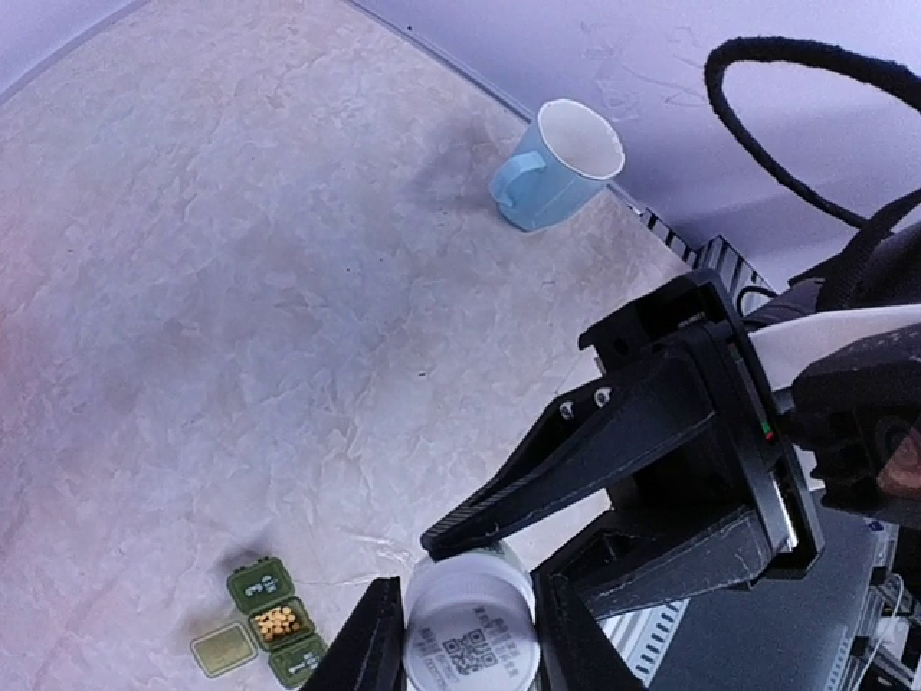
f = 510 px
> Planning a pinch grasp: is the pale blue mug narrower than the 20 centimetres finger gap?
Yep.
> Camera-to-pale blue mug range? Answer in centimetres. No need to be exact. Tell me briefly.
Roughly 41 centimetres.
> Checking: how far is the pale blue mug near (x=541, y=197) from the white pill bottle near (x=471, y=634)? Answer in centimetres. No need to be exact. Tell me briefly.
Somewhere around 38 centimetres.
